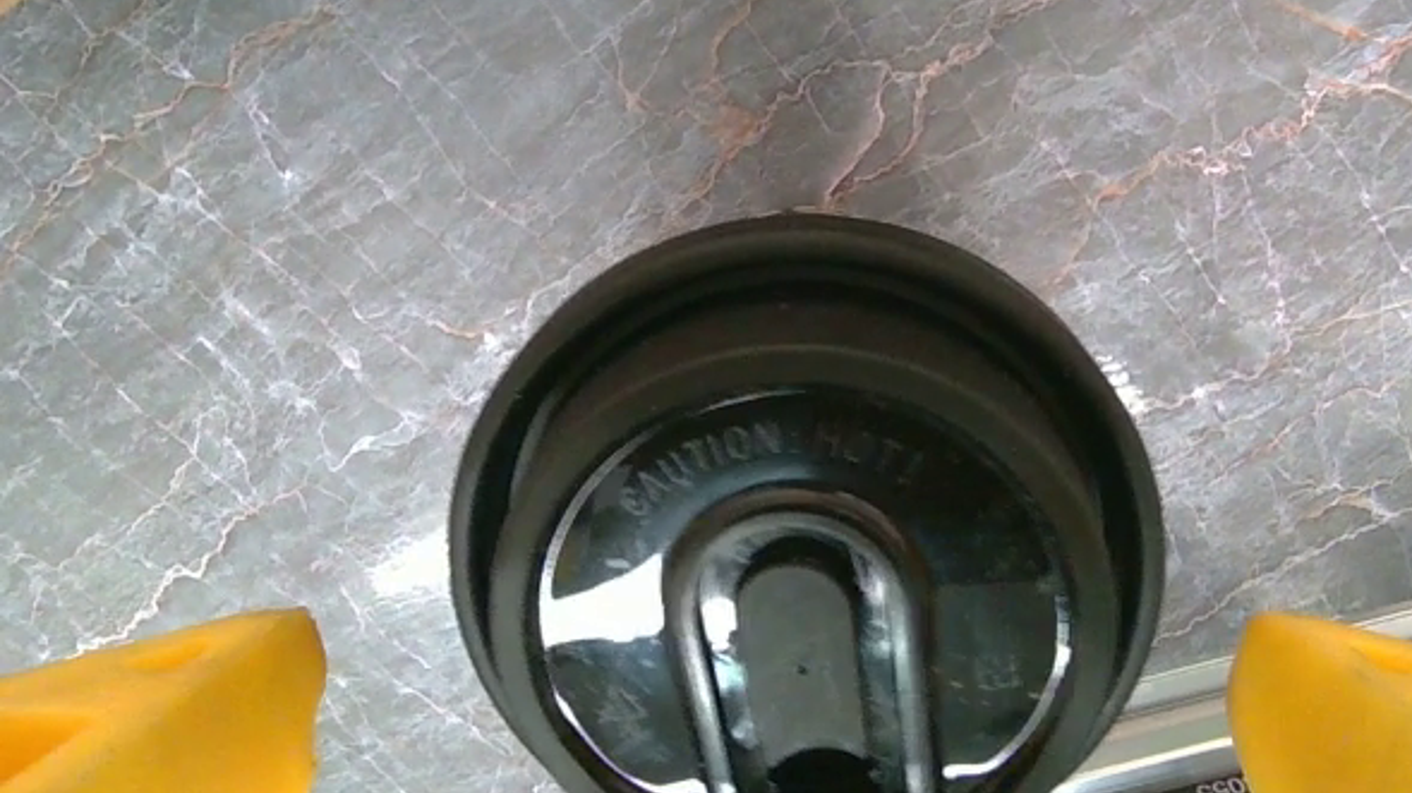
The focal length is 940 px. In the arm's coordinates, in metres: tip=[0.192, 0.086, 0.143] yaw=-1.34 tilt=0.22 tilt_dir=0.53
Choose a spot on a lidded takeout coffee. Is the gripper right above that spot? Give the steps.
Lidded takeout coffee: pixel (804, 578)
Spot straight below the gripper: (783, 633)
Offset right in the picture ≈ 0.003 m
Offset up in the picture ≈ 0.007 m
Picture right, in the arm's axes = (cos(yaw), sin(yaw)) = (cos(-1.34), sin(-1.34)) = (0.229, -0.973)
Picture up, in the arm's axes = (-sin(yaw), cos(yaw)) = (0.973, 0.229)
Move = offset right × picture right + offset up × picture up = 0.003 × (0.229, -0.973) + 0.007 × (0.973, 0.229) = (0.007, -0.001) m
New position = tip + move = (0.192, 0.086) + (0.007, -0.001) = (0.199, 0.085) m
Distance to move = √(0.007² + (-0.001)²) = 0.007 m
Lined up (within 0.02 m)? 0.007 < 0.02, so yes
